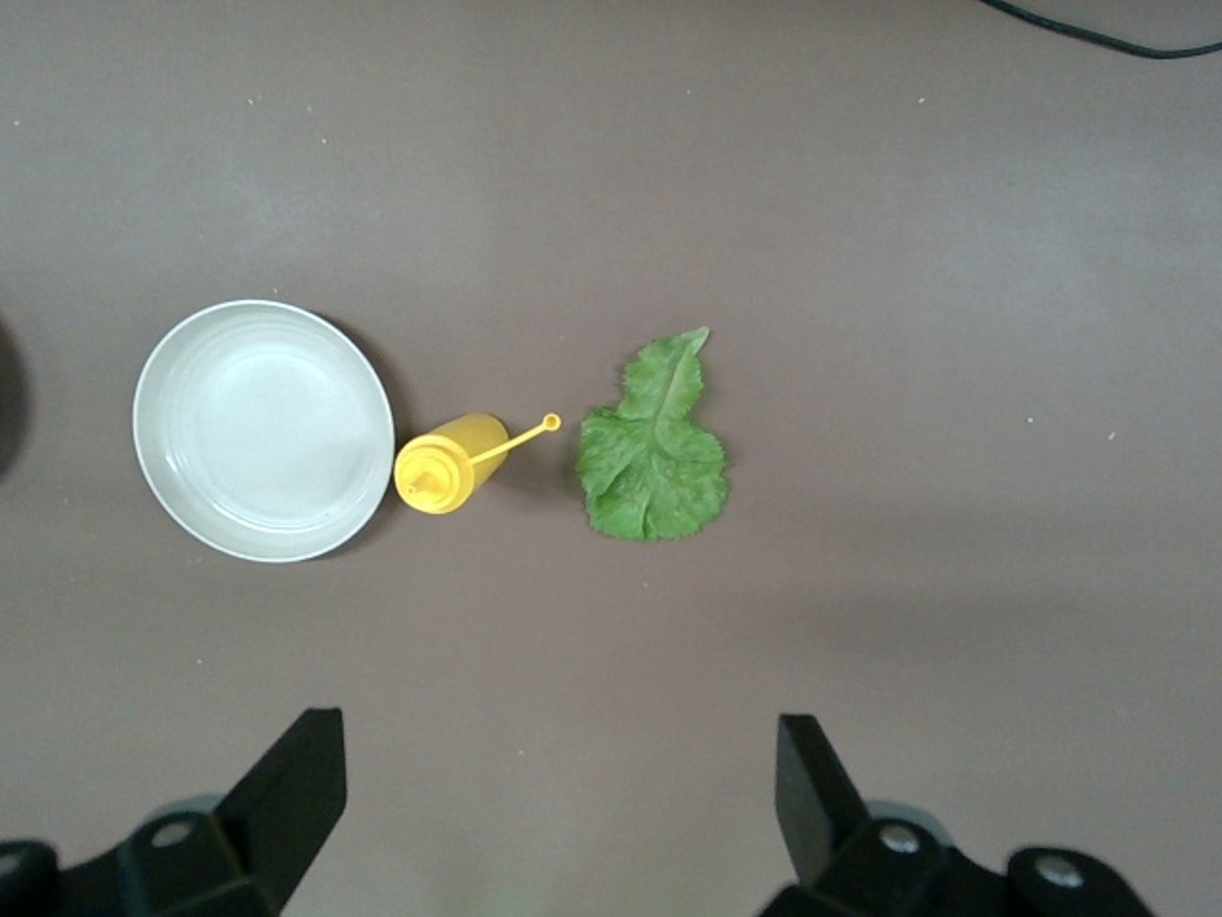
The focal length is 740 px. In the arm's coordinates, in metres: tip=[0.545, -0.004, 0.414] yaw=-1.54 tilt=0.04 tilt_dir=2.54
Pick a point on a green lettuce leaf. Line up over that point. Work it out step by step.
Green lettuce leaf: pixel (653, 449)
Going straight down, the gripper lands at: (609, 462)
Offset right in the image ≈ 0.033 m
Offset up in the image ≈ 0.009 m
Image right, in the arm's axes = (cos(yaw), sin(yaw)) = (cos(-1.54), sin(-1.54)) = (0.031, -1.000)
Image up, in the arm's axes = (-sin(yaw), cos(yaw)) = (1.000, 0.031)
Move = offset right × image right + offset up × image up = 0.033 × (0.031, -1.000) + 0.009 × (1.000, 0.031) = (0.010, -0.033) m
Target = tip + move = (0.545, -0.004) + (0.010, -0.033) = (0.555, -0.037) m
Length of the move = √(0.010² + (-0.033)²) = 0.034 m
Lined up before moving (within 0.02 m)? 0.034 ≥ 0.02, so no
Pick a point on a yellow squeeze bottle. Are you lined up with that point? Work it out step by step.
Yellow squeeze bottle: pixel (449, 465)
Going straight down, the gripper lands at: (609, 462)
Offset right in the image ≈ -0.087 m
Offset up in the image ≈ 0.019 m
Image right, in the arm's axes = (cos(yaw), sin(yaw)) = (cos(-1.54), sin(-1.54)) = (0.031, -1.000)
Image up, in the arm's axes = (-sin(yaw), cos(yaw)) = (1.000, 0.031)
Move = offset right × image right + offset up × image up = -0.087 × (0.031, -1.000) + 0.019 × (1.000, 0.031) = (0.016, 0.088) m
Target = tip + move = (0.545, -0.004) + (0.016, 0.088) = (0.561, 0.084) m
Length of the move = √(0.016² + 0.088²) = 0.089 m
Lined up (within 0.02 m)? 0.089 ≥ 0.02, so no
